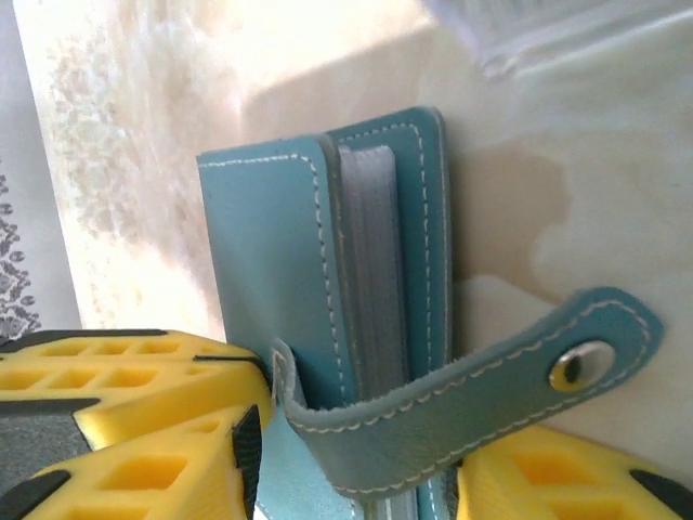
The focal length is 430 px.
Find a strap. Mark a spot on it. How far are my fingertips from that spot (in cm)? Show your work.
Where the fingertips would meet: at (349, 425), depth ≈ 9.3 cm
Strap: at (486, 390), depth ≈ 5.9 cm
Forward = object depth - fingertip depth = 5.9 - 9.3 = -3.4 cm
Right of the fingertips ≈ 1.9 cm
Down from the fingertips ≈ -1.8 cm
Distance = √(forward² + right² + down²) = √((-3.4)² + 1.9² + (-1.8)²) = 4.3 cm
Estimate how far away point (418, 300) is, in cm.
8.1
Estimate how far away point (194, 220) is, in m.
0.182
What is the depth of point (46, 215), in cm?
53.6
